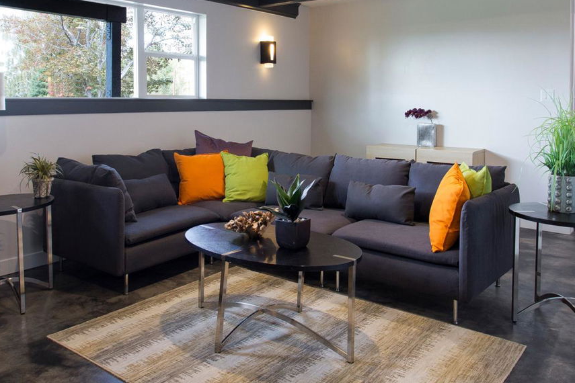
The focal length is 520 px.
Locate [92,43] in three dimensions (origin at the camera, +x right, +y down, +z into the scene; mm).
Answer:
(-1756, -1338, 4561)

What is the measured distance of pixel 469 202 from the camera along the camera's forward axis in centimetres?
309

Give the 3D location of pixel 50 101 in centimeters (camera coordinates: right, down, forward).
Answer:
(-192, -74, 414)

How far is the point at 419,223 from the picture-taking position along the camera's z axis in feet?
12.7

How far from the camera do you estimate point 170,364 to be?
8.97 feet

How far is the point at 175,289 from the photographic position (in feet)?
12.4

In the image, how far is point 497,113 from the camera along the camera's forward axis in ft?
18.2

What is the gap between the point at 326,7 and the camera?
22.1 feet

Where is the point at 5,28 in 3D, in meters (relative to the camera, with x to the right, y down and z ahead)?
(-2.22, -1.29, 3.97)

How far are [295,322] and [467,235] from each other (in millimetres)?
1098

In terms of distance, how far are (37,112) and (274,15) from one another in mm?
3289

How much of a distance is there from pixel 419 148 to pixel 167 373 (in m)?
4.02

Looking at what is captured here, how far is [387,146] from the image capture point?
6018 mm

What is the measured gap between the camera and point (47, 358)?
2.78 metres

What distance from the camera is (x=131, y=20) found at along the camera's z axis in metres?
4.81

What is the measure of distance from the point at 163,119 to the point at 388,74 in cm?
282

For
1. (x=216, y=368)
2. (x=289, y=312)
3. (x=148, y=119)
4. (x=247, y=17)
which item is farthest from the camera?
(x=247, y=17)

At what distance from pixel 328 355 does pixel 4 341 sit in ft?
5.85

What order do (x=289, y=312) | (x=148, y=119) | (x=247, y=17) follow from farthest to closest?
(x=247, y=17) → (x=148, y=119) → (x=289, y=312)

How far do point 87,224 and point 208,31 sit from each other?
8.89 ft

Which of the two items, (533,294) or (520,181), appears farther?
(520,181)

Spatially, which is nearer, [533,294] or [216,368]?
[216,368]

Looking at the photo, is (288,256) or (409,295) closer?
(288,256)
